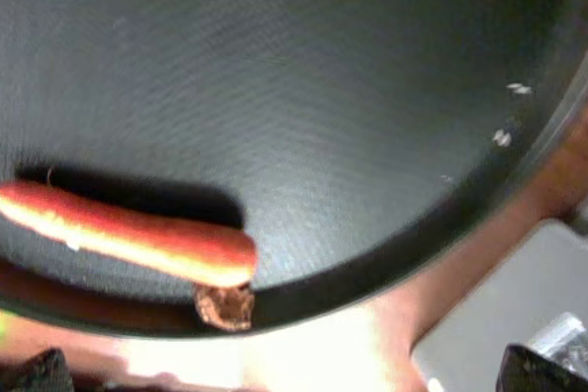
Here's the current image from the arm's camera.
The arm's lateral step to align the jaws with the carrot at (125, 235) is 8.1 centimeters to the left.
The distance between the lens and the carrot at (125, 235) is 22.3 centimeters.
